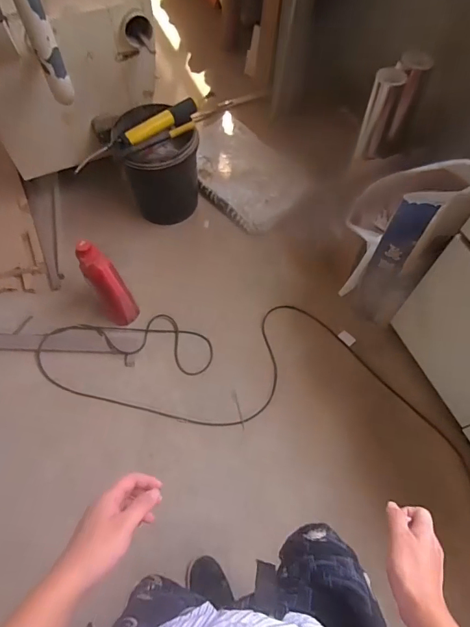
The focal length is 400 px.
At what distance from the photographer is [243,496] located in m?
1.286

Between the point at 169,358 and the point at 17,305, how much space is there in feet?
2.072

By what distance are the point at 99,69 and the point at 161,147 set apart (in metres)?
0.351

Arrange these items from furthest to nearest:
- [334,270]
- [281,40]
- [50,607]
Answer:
1. [281,40]
2. [334,270]
3. [50,607]

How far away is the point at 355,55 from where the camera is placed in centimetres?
201.4

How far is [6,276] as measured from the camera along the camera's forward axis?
5.252 ft

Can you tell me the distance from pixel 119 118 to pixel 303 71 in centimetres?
107.7

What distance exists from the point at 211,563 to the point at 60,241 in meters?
1.352

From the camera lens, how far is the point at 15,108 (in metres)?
1.461

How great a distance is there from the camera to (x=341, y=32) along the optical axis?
6.489 feet

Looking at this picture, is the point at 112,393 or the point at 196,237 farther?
the point at 196,237

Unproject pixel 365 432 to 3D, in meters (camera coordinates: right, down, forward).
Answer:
(0.420, 0.384, 1.290)

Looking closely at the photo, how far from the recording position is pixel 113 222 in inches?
68.61

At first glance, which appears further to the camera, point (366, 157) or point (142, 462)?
point (366, 157)

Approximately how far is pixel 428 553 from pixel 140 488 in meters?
0.343

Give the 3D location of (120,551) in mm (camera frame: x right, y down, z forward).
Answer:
(-121, 252, 423)

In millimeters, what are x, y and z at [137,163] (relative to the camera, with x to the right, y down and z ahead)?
(-368, -566, 1507)

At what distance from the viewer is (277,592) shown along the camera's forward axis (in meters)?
0.547

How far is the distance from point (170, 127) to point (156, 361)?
2.953 ft

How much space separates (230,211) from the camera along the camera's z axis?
1.831 meters

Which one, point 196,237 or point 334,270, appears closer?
point 334,270

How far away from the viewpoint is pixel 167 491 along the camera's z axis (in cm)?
124.9

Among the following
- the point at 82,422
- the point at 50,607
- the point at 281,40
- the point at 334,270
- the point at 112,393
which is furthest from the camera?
the point at 281,40
